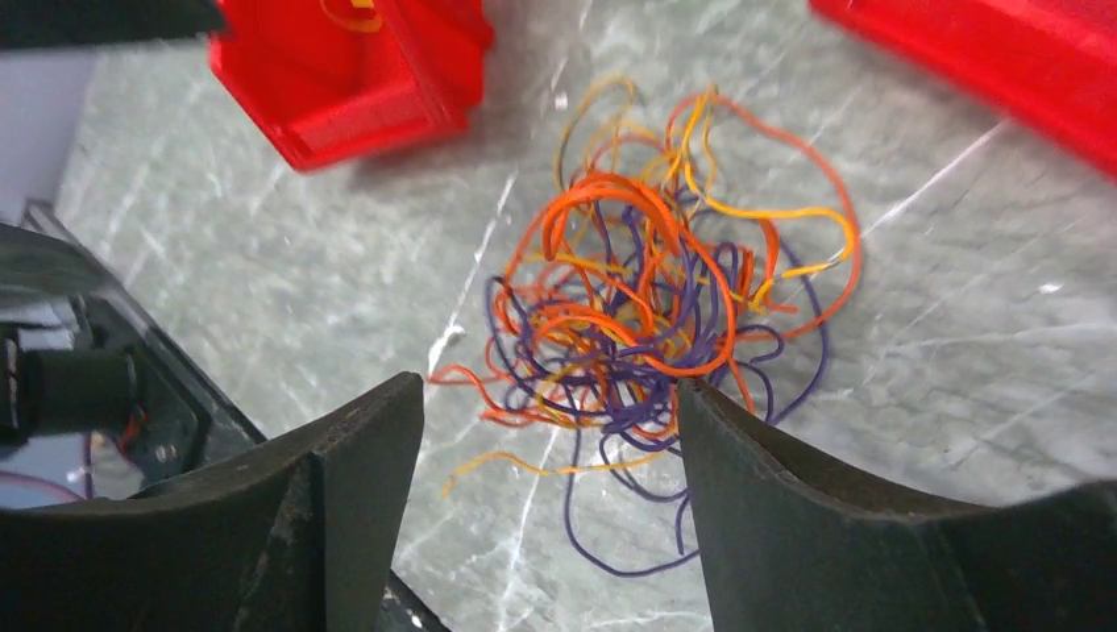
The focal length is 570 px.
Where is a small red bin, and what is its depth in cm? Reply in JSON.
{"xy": [351, 73], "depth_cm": 34.4}
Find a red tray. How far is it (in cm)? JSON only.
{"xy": [1025, 49], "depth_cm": 15.2}
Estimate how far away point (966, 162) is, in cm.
19.0
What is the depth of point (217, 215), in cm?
40.9
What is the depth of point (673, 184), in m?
0.240
